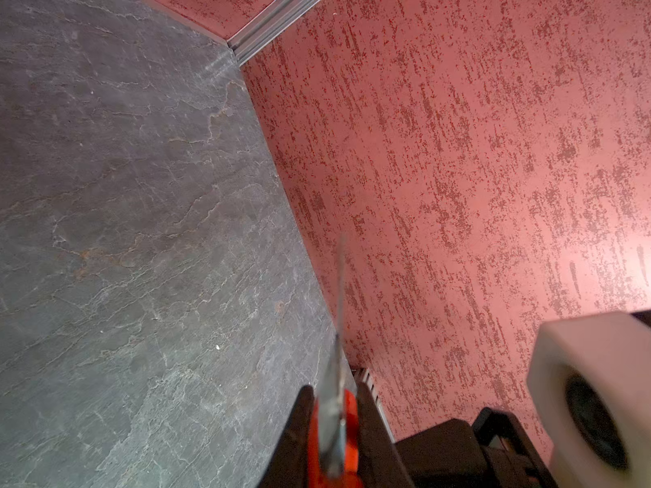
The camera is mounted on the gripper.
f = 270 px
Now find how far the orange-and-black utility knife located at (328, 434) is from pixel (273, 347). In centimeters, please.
~37.1 centimetres
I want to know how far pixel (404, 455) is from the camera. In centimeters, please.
~10.7 centimetres
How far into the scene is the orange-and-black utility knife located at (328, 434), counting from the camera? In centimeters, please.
~7.0 centimetres
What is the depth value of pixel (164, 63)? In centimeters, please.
~38.6 centimetres
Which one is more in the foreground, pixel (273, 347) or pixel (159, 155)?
pixel (159, 155)
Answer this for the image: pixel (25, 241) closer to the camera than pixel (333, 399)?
nope
